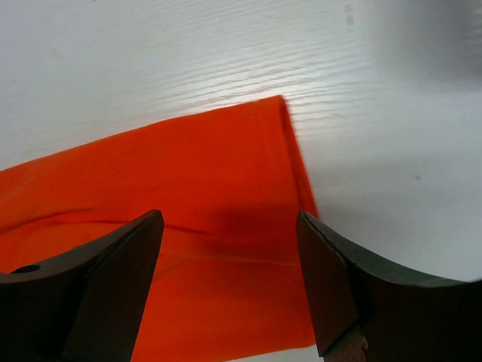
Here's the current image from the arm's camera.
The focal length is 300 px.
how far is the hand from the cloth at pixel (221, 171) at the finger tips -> 3 in
